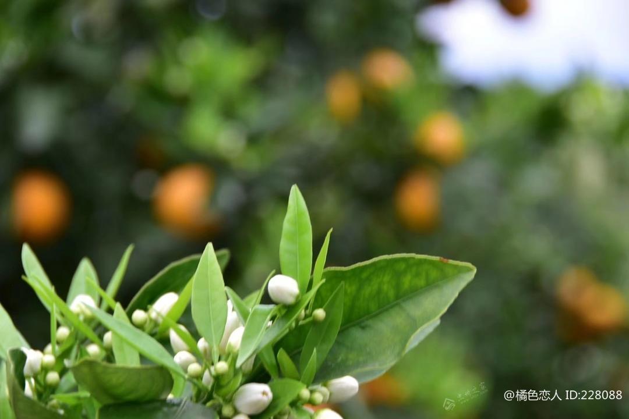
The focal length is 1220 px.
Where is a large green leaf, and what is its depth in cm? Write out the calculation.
Pixel: (387, 309)
Opposite edges: (315, 380), (453, 261)
Size in pixels = sqrt((453 - 315)**2 + (380 - 261)**2) = 182 px
Actual size ~ 6.6 cm
Depth = focal length * actual size / size in pixels = 1220 * 6.6 / 182 = 44.2 cm
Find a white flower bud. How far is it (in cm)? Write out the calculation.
Pixel: (229, 330)
Opposite edges: (221, 352), (235, 311)
Size in pixels = sqrt((235 - 221)**2 + (352 - 311)**2) = 43 px
Actual size ~ 1.6 cm
Depth = focal length * actual size / size in pixels = 1220 * 1.6 / 43 = 45.4 cm
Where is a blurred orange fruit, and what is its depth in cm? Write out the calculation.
Pixel: (186, 200)
Opposite edges: (184, 164), (187, 236)
Size in pixels = sqrt((187 - 184)**2 + (236 - 164)**2) = 72 px
Actual size ~ 7.7 cm
Depth = focal length * actual size / size in pixels = 1220 * 7.7 / 72 = 130.5 cm
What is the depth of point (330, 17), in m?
1.555
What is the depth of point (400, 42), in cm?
173.0
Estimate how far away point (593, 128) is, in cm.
181.4
